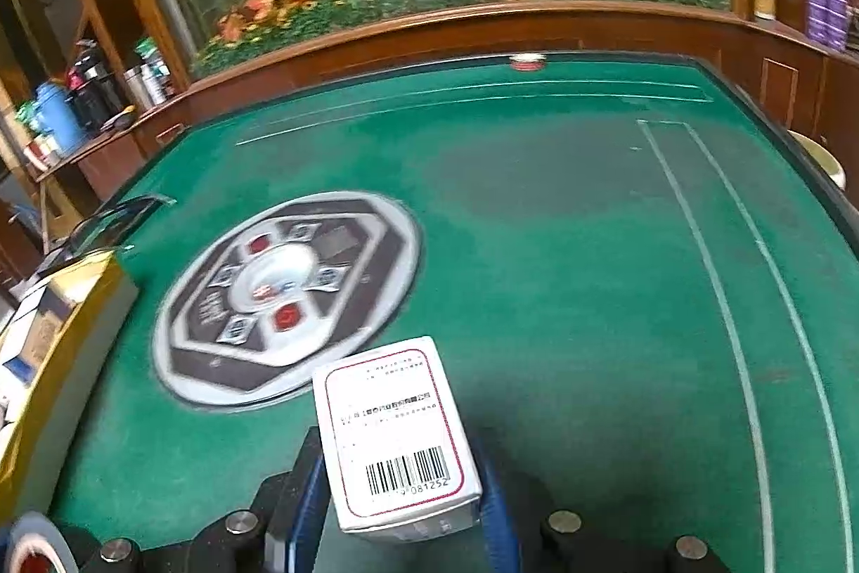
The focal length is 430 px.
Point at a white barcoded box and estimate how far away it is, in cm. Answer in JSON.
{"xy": [398, 436], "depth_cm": 10.1}
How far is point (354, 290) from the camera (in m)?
0.242
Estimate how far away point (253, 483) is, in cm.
17.6
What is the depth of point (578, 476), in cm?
14.5
